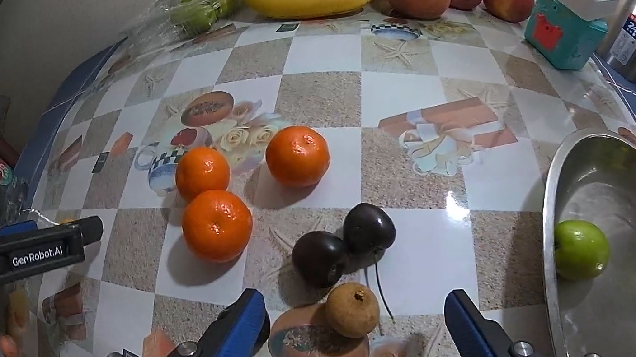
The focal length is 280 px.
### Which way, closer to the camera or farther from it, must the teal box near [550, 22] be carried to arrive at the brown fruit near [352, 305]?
closer

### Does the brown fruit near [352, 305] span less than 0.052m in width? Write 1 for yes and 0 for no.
1

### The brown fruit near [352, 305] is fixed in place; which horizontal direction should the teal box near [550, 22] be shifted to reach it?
left

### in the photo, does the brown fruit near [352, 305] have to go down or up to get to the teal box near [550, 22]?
up

